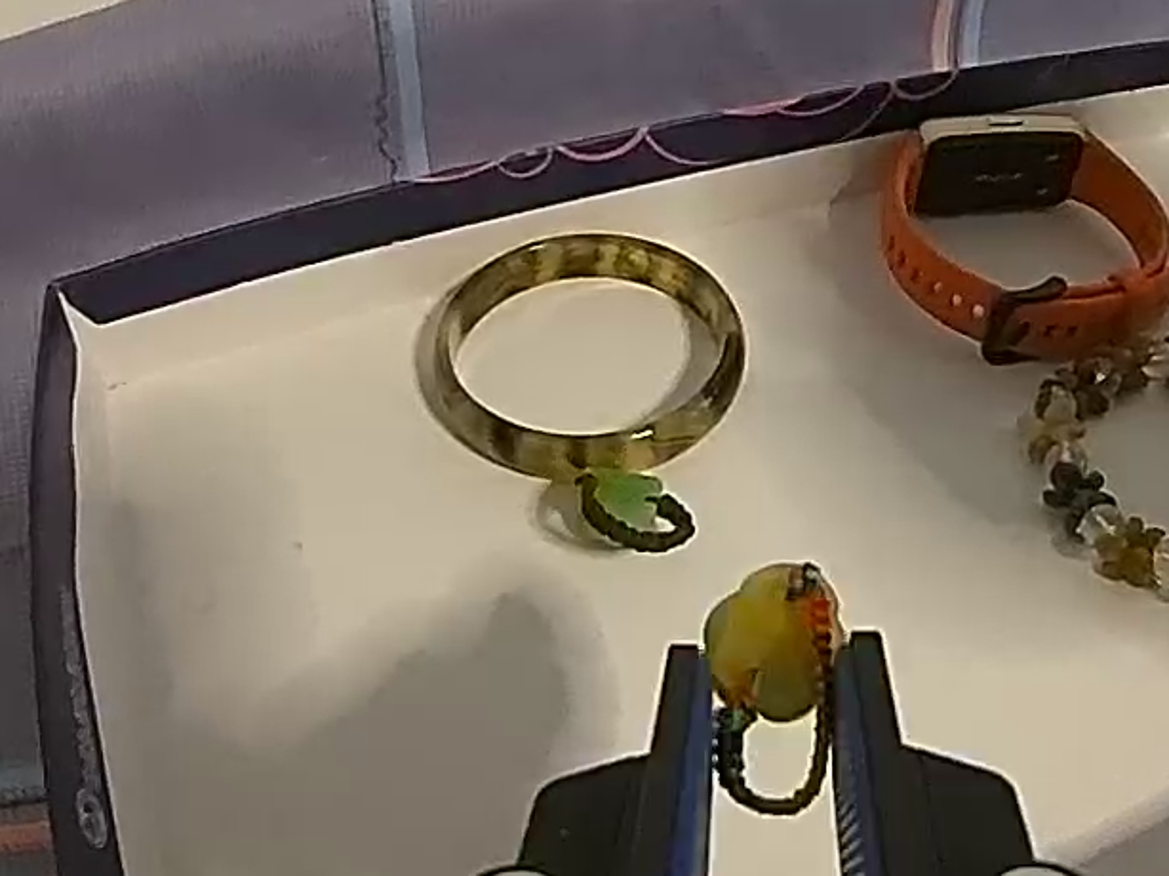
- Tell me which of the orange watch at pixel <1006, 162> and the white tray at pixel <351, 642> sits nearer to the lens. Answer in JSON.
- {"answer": "white tray"}
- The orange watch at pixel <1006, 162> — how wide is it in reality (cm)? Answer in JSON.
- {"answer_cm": 7}
